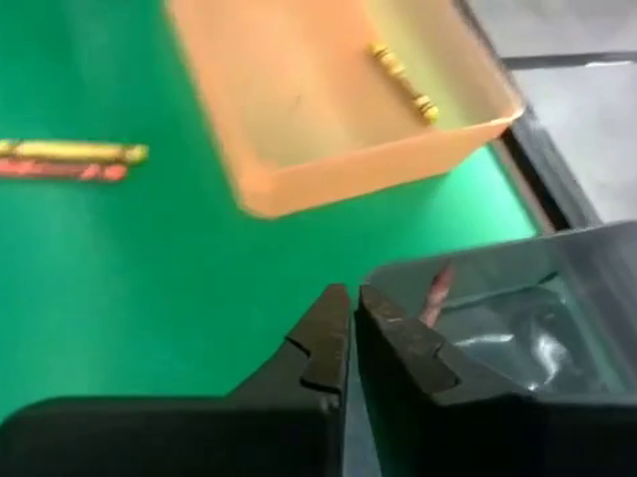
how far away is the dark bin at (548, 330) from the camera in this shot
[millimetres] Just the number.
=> 282
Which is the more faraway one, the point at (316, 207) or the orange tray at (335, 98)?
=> orange tray at (335, 98)
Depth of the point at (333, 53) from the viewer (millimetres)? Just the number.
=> 352
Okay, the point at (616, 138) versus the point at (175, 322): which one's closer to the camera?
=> point at (175, 322)
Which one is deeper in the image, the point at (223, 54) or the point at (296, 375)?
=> point at (223, 54)
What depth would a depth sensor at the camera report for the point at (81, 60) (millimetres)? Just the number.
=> 297
